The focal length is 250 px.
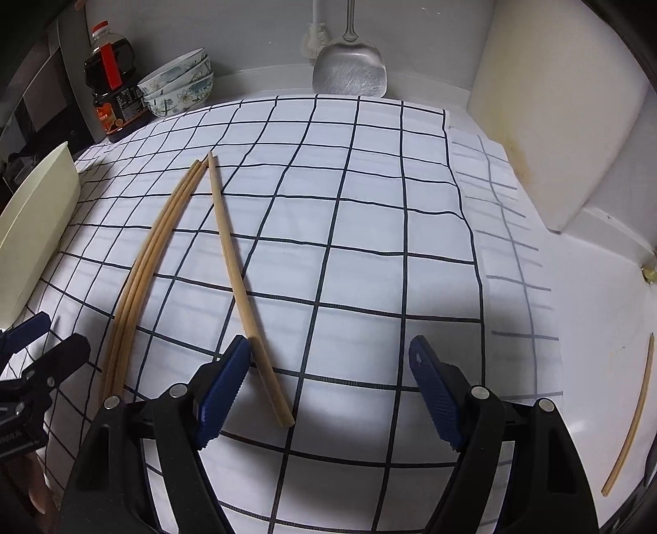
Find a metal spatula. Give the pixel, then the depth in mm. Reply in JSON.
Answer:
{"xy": [349, 74], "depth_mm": 227}

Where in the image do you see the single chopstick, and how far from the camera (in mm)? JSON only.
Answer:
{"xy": [234, 263], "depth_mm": 145}

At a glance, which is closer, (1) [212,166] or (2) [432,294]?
(2) [432,294]

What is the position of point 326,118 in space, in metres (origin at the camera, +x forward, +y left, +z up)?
(0.225, 0.004, 0.168)

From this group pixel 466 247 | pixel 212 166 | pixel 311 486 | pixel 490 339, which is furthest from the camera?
pixel 212 166

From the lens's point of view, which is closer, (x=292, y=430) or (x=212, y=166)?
(x=292, y=430)

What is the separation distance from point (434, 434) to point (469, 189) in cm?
18.8

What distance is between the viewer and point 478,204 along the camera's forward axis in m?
0.18

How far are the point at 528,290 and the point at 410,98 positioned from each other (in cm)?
33.9

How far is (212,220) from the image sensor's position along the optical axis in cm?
16.6

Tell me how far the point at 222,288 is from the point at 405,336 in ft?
0.35

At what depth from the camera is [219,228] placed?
0.16 m

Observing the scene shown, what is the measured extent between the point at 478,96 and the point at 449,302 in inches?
13.69

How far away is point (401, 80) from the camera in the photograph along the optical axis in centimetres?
29.0

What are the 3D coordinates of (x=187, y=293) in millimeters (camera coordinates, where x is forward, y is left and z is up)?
(137, 87, -8)

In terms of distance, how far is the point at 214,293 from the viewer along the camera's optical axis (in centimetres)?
13.8

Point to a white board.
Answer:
[554,123]

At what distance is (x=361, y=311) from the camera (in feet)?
0.43

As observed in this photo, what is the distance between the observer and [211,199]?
177 millimetres

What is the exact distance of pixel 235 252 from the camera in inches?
5.99
